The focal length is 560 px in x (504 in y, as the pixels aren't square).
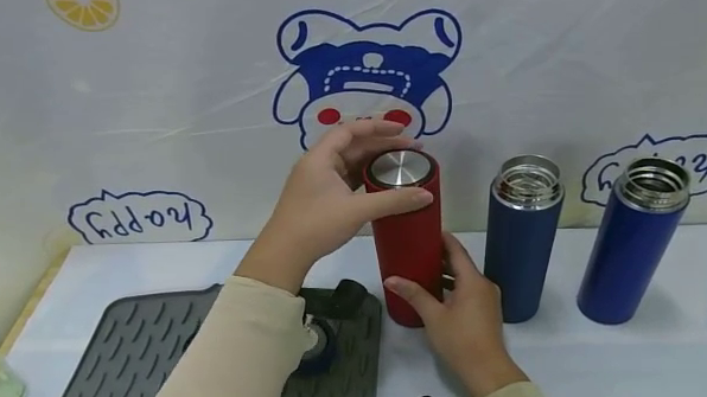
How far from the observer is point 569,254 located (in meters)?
0.644

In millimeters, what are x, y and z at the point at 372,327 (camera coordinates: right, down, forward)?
(21, 157, 599)

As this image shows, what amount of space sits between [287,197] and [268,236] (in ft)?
0.126

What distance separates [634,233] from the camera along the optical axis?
0.480 meters

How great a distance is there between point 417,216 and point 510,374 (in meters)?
0.174

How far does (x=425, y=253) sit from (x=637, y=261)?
203 mm

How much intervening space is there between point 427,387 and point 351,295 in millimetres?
165

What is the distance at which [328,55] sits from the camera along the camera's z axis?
563 mm

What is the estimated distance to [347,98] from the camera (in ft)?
1.958

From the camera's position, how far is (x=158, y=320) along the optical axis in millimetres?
645

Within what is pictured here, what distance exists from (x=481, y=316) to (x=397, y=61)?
0.949 feet

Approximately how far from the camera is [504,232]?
506 mm

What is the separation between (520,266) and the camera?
0.521 meters

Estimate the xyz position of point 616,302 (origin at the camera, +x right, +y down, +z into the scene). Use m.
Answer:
(0.272, 0.119, 0.542)

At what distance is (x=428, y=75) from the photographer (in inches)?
22.67

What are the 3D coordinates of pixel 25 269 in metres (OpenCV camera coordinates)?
(-0.388, 0.097, 0.707)

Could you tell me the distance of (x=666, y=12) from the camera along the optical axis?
51.5 cm
